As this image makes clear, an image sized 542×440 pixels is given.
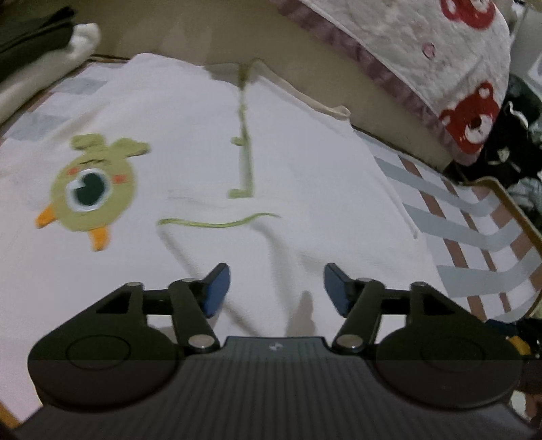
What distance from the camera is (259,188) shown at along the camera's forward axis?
0.298 m

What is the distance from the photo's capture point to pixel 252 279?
0.218 m

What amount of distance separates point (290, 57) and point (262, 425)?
0.552 m

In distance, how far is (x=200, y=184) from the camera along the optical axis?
270 millimetres

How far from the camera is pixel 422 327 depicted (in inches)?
2.36

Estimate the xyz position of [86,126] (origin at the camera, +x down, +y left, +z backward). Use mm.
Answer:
(-111, 241, -246)

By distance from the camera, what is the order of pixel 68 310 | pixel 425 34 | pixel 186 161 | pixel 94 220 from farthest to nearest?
pixel 425 34, pixel 186 161, pixel 94 220, pixel 68 310

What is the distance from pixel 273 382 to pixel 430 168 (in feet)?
2.500

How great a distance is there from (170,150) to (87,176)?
4.32 inches

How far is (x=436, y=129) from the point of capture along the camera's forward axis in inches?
20.84

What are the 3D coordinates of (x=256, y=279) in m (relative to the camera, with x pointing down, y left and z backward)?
(0.058, 0.014, -0.219)

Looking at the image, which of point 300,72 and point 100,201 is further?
point 300,72

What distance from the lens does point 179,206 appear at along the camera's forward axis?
239 millimetres

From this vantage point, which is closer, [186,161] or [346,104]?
[186,161]

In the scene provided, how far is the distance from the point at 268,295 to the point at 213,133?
9.32 inches

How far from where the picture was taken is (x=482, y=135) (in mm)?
525

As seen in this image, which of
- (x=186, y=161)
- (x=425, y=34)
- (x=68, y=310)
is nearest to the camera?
(x=68, y=310)

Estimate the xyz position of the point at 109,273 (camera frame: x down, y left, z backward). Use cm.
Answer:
(4.8, 13.1, -16.8)

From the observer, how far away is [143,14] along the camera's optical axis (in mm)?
357

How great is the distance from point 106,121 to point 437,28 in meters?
0.661

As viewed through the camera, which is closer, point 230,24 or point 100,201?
point 100,201

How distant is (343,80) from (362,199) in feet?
0.949

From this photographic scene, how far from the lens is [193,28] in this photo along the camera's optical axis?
15.75 inches
